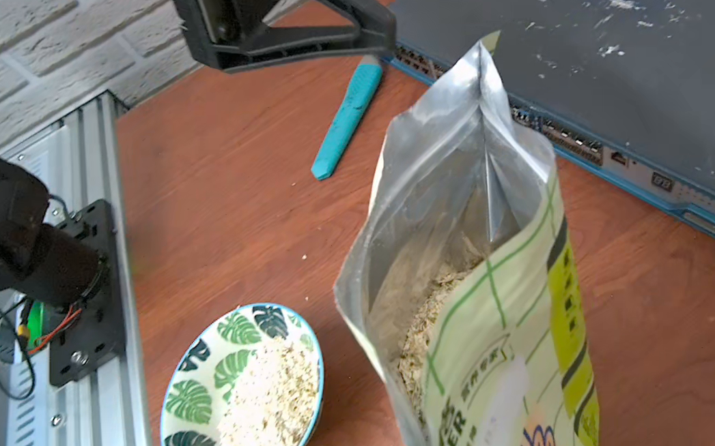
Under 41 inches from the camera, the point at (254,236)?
yes
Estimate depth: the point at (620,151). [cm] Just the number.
32.4
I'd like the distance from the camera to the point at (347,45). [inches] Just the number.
7.7
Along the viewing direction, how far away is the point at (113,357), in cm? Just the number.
47.4
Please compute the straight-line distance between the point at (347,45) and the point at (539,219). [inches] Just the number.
4.6
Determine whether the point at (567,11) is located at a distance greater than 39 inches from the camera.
no
